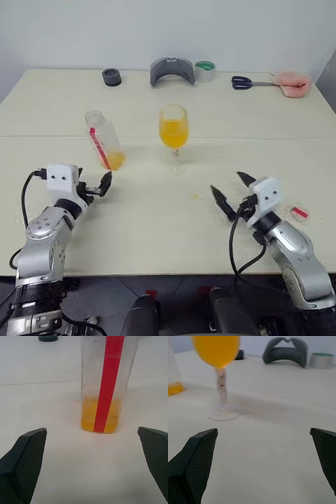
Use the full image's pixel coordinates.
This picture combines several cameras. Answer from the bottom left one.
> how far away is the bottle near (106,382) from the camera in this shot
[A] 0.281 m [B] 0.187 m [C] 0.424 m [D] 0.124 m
D
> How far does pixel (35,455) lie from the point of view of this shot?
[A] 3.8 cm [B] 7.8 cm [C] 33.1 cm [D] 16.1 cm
B
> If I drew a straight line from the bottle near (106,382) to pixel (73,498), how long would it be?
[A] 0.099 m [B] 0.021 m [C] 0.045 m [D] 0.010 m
A
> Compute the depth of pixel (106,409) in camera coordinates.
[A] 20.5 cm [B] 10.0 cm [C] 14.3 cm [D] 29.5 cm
C
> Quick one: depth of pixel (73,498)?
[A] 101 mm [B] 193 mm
A
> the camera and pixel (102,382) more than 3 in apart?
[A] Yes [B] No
A
